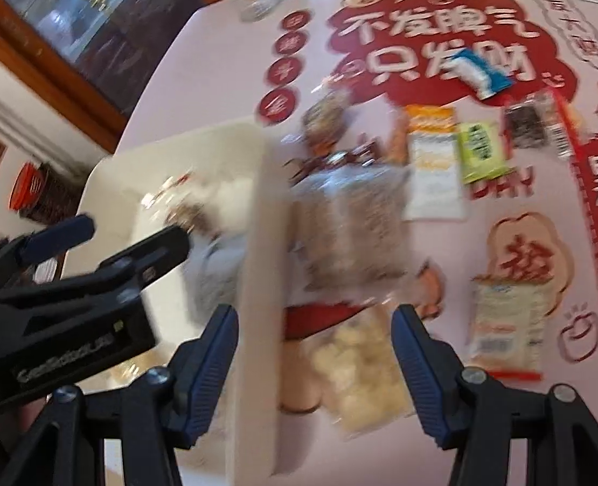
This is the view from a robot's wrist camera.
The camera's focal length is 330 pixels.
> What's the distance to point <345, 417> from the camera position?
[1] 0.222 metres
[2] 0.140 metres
1
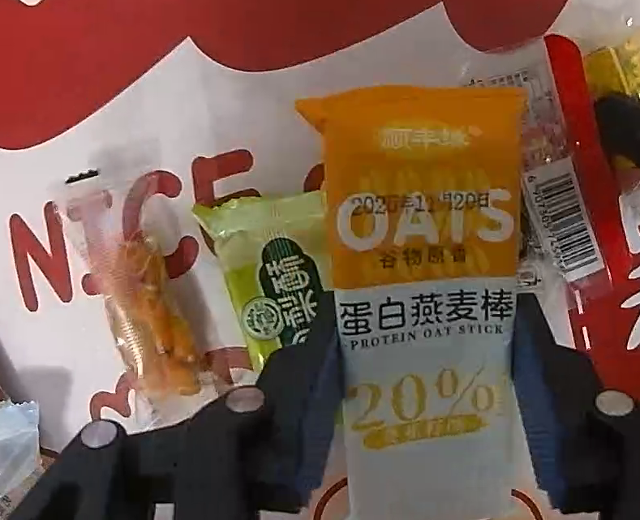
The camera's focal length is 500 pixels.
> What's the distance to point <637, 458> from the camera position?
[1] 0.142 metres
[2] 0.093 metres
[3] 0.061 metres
3
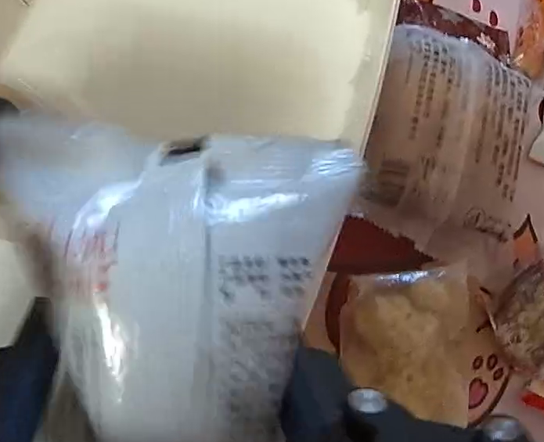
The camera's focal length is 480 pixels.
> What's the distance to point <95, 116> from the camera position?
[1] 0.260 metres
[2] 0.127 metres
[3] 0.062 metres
1
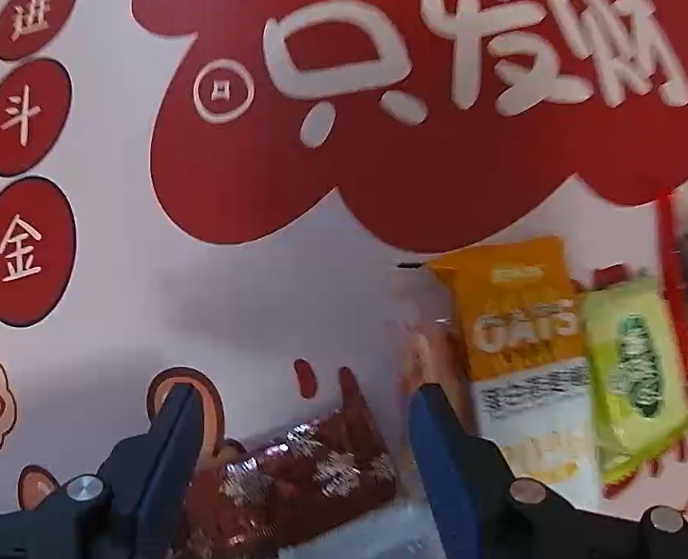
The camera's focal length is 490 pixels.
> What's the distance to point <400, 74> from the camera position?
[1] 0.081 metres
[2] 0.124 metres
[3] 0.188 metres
3
